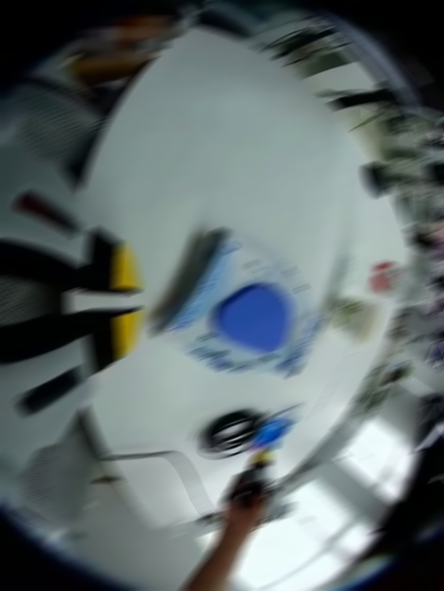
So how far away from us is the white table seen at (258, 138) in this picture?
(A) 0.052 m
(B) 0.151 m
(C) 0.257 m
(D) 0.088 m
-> B
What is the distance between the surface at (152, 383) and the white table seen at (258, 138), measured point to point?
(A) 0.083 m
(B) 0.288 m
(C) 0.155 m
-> B
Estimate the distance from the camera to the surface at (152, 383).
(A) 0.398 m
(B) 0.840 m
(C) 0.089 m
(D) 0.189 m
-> D
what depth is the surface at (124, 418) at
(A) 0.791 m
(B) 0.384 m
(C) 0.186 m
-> C
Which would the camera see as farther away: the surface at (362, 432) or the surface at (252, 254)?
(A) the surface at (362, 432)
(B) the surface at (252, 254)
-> A
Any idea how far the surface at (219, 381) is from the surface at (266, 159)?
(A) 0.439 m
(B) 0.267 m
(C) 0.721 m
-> B
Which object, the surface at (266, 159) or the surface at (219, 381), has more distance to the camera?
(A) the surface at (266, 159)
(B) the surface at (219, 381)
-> B
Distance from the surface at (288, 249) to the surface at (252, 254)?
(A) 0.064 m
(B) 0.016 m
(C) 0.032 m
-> A
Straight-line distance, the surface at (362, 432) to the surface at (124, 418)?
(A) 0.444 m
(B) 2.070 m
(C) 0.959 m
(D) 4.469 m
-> D
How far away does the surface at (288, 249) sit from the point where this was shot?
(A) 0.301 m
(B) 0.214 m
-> B
